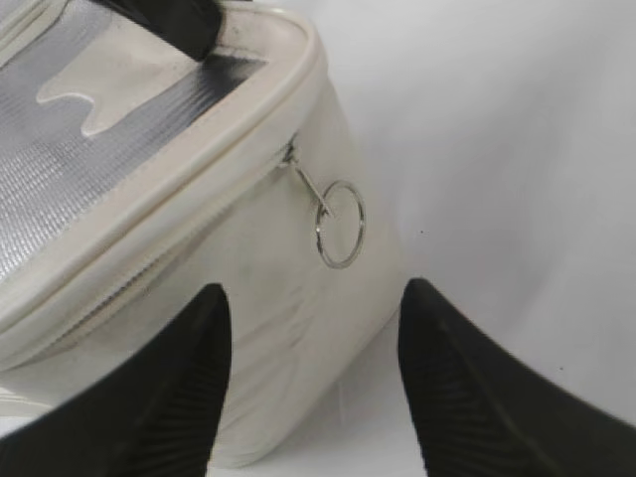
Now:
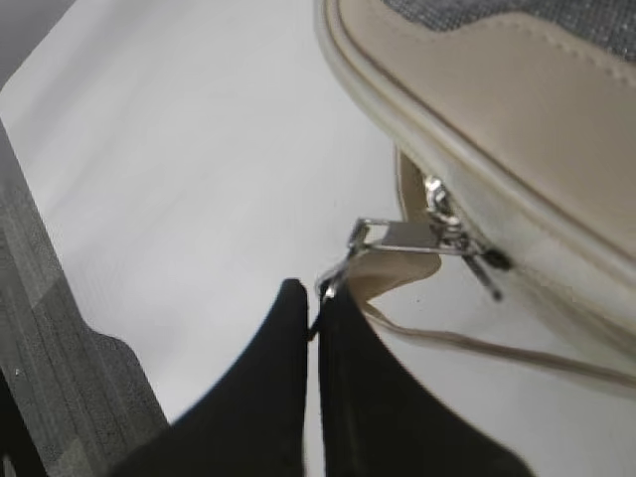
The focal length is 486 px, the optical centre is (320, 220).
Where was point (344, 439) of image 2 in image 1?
on the gripper
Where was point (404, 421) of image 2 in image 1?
on the gripper
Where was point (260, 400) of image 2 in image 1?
on the gripper
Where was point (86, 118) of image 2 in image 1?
out of view
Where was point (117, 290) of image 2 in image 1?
out of view
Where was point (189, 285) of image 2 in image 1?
out of view
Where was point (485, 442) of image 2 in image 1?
on the gripper
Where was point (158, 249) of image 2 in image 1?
out of view
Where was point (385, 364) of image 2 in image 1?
on the gripper
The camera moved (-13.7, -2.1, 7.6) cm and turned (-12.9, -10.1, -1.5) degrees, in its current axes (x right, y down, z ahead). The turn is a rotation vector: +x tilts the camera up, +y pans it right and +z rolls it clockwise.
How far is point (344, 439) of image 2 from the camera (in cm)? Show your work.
Match in image 1: it moves with the camera, so can't triangulate
Depth ≈ 6.2 cm
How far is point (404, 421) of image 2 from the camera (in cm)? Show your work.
Match in image 1: it moves with the camera, so can't triangulate
Depth ≈ 6.6 cm
